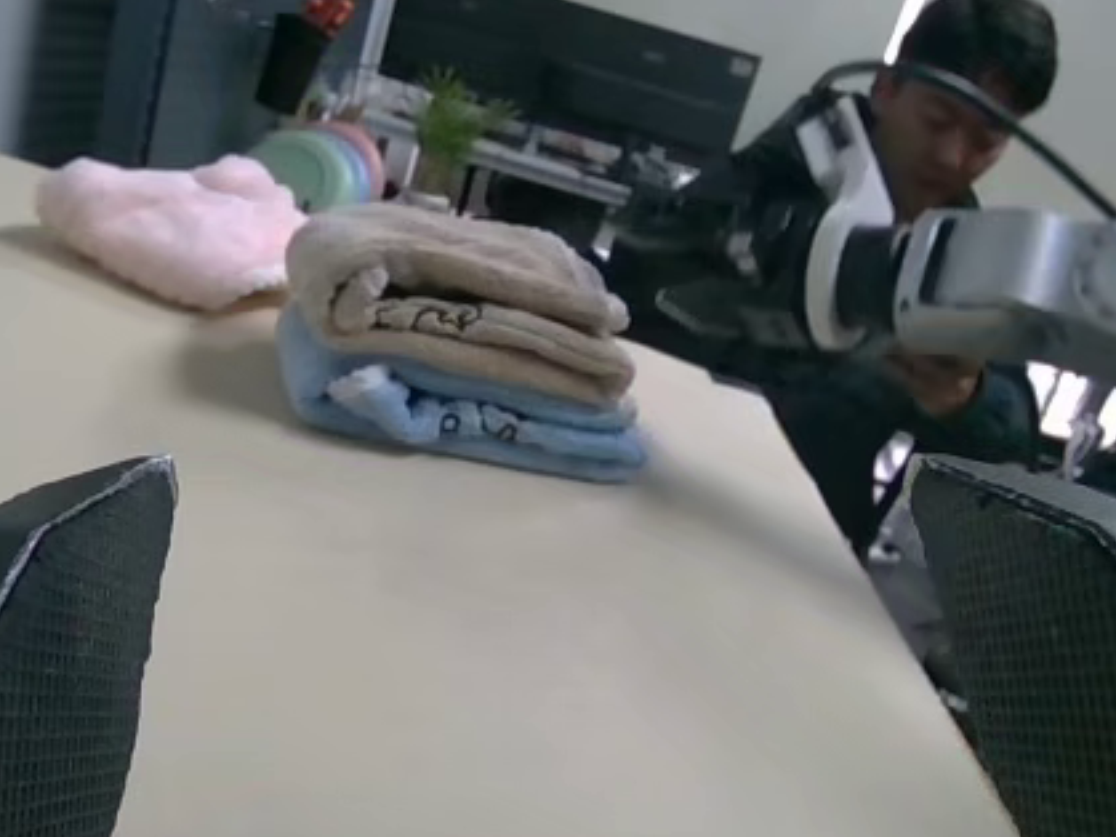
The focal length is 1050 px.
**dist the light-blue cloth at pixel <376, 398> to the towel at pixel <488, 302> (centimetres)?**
Approximately 6.7 cm.

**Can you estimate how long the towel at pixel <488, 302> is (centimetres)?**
Approximately 14.4 cm.

